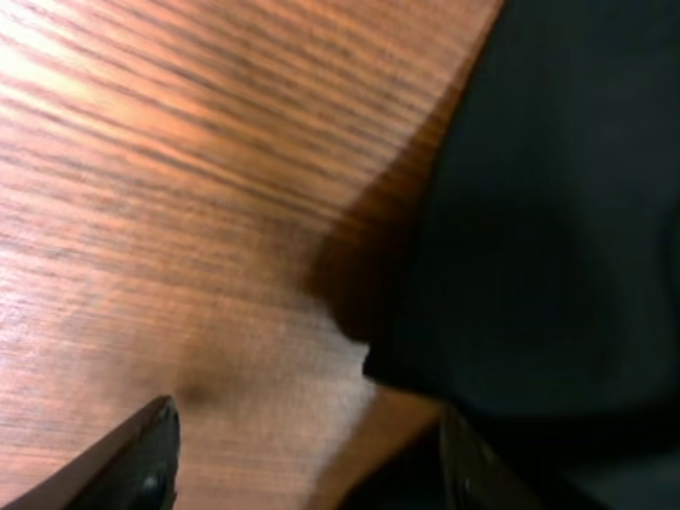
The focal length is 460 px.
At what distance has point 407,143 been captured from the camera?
0.304 feet

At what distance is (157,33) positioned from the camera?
73mm

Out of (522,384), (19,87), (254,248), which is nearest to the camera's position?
(19,87)

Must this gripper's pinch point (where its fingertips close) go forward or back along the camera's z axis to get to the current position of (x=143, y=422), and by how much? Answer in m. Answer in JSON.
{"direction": "back", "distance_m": 0.018}

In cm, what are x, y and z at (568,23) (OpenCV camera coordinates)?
(4.5, -4.6, 9.3)

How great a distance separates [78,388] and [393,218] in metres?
0.07

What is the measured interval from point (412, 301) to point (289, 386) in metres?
0.04

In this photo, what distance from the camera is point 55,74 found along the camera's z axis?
0.234 feet

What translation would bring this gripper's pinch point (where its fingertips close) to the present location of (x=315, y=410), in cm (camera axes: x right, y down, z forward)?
(0.0, 0.4, 1.7)

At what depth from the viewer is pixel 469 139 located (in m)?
0.10

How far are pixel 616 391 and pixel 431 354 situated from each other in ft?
0.20

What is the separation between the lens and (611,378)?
0.13 meters

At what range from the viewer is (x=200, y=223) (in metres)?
0.09

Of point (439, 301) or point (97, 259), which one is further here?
point (439, 301)

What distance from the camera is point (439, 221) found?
100 millimetres

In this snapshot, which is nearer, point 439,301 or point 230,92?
point 230,92

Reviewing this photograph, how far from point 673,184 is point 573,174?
0.094 feet

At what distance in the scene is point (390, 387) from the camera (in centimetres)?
11.6

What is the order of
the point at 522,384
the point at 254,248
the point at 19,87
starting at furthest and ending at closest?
the point at 522,384, the point at 254,248, the point at 19,87

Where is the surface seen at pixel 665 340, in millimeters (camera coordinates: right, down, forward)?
(89, 24, 130)

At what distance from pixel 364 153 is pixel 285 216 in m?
0.02

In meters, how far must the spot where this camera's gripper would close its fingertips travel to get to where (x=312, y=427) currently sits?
0.02

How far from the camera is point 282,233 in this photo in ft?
0.30

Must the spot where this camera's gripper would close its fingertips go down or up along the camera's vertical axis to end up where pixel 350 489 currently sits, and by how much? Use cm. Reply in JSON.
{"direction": "down", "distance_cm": 3.0}

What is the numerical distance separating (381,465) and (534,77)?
0.10 m

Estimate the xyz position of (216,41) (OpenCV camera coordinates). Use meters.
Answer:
(-0.021, -0.036, 0.076)
